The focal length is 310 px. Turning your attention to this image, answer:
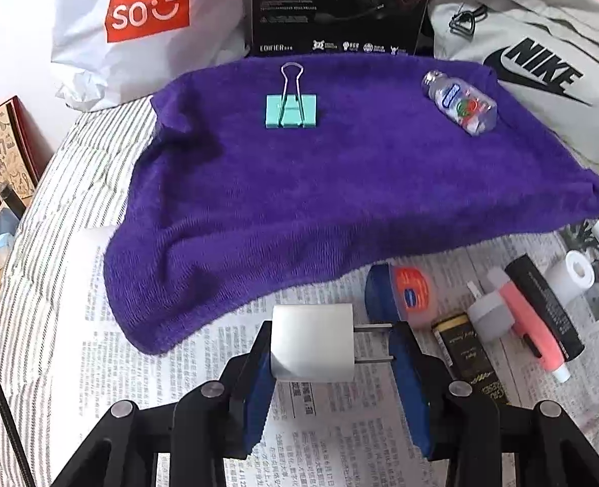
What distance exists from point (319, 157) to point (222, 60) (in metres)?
0.206

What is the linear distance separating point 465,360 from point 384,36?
370 millimetres

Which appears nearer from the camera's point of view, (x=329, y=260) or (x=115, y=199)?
(x=329, y=260)

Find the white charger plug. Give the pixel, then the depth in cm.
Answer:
(311, 343), 9.9 cm

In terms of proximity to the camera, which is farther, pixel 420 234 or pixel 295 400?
pixel 420 234

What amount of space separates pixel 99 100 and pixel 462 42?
442mm

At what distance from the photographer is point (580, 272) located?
5.57 inches

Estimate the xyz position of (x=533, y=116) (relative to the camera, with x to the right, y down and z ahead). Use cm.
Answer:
(22.9, -13.1, 22.9)

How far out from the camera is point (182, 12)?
218 mm

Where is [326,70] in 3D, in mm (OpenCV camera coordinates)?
(22, -169, 271)

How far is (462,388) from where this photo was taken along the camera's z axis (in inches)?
2.67

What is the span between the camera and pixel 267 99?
0.238 m

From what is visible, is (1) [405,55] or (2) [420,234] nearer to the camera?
(2) [420,234]

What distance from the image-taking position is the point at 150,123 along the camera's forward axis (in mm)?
268

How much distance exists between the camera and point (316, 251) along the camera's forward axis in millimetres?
155

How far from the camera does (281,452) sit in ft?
0.397

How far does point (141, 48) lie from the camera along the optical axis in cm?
23.6

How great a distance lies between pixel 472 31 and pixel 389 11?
0.105m

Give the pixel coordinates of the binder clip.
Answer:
[291, 108]
